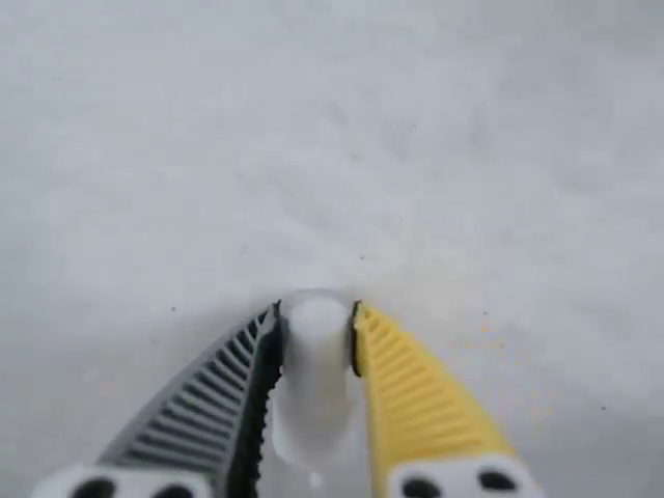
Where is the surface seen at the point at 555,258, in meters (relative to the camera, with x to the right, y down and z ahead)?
(0.067, 0.003, 0.140)

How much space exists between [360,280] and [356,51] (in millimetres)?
62

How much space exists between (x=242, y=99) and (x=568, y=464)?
6.68 inches

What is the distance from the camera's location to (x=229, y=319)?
0.460 ft

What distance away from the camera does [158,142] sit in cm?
12.0

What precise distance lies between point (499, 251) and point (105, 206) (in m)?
0.111

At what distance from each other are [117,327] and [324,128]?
0.084 meters

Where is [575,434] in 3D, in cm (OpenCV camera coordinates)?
(8.7, 6.6, 16.8)

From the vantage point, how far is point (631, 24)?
117mm

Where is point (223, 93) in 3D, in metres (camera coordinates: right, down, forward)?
(-0.027, -0.039, 0.116)

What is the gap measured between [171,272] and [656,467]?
7.56 inches

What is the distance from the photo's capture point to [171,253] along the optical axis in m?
0.131

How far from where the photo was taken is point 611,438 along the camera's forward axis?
0.170 metres

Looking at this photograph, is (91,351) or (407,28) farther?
(91,351)

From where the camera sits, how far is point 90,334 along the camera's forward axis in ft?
0.455

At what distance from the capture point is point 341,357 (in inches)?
5.04

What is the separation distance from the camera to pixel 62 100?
0.375ft

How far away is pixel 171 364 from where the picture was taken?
14.4 centimetres

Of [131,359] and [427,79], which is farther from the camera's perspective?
[131,359]

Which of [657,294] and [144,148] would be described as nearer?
[144,148]
